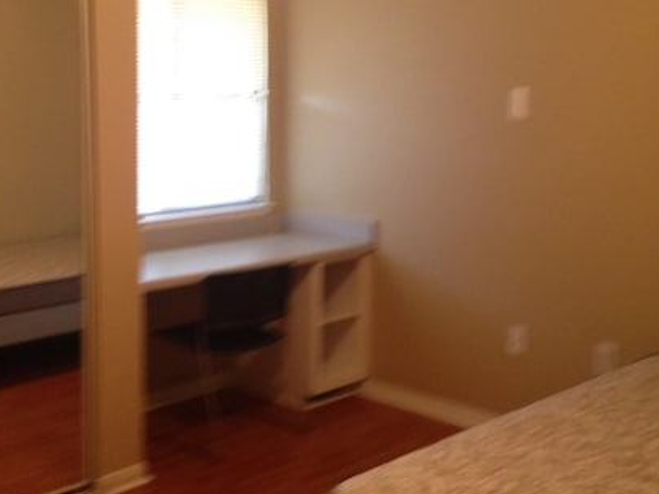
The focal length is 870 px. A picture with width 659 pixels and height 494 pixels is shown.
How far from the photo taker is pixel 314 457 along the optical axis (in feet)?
12.2

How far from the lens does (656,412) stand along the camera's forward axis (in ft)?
9.13

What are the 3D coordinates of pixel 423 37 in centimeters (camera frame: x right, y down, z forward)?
(43, -96, 398)

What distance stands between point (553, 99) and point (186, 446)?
84.1 inches

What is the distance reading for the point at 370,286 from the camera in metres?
4.36

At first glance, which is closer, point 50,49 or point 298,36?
point 50,49

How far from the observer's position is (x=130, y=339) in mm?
3333

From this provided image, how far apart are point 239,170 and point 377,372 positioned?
1.24 meters

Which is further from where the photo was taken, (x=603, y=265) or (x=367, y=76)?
(x=367, y=76)

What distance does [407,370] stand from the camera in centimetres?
429

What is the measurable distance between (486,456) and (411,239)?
72.4 inches

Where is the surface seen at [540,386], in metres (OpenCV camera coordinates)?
(0.90, 0.60, 3.82)

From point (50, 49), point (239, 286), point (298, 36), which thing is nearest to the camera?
point (50, 49)

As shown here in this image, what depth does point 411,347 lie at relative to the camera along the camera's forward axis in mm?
4266

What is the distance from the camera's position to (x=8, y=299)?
315cm

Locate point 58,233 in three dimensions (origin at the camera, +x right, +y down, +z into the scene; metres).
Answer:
(-0.99, -0.05, 3.16)

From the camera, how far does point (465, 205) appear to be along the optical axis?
3946mm

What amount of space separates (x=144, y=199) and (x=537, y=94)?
1815 mm

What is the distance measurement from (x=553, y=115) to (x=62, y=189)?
1.98 metres

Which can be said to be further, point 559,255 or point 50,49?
point 559,255

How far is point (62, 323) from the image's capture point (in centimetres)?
323

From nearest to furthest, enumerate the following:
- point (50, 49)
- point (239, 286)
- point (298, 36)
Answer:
point (50, 49)
point (239, 286)
point (298, 36)

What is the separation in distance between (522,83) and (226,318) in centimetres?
159
